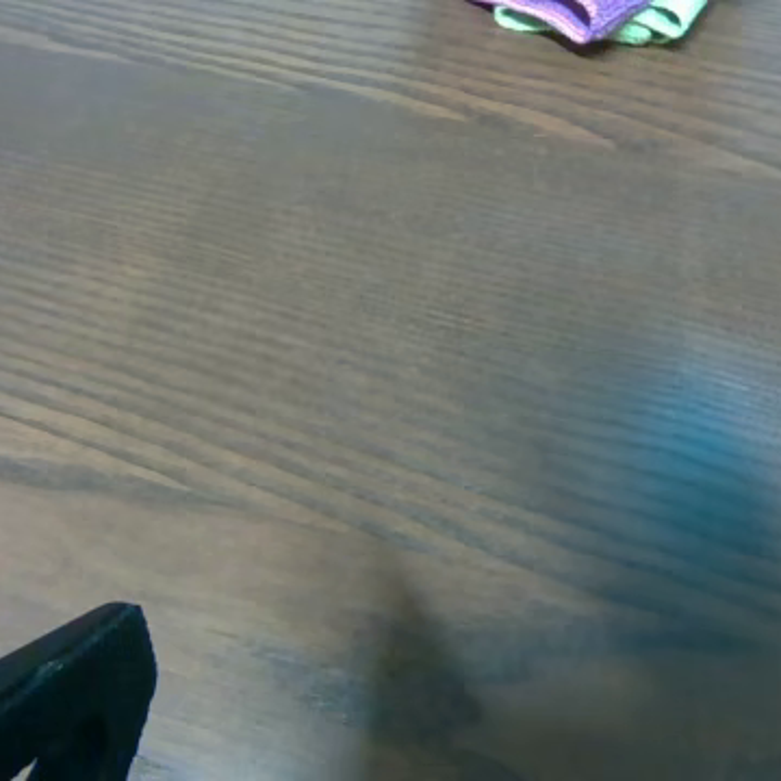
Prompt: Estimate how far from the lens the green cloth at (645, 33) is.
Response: About 30.6 cm

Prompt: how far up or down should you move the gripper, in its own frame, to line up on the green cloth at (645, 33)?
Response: Up 7.8 cm

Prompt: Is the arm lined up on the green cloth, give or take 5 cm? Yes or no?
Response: No

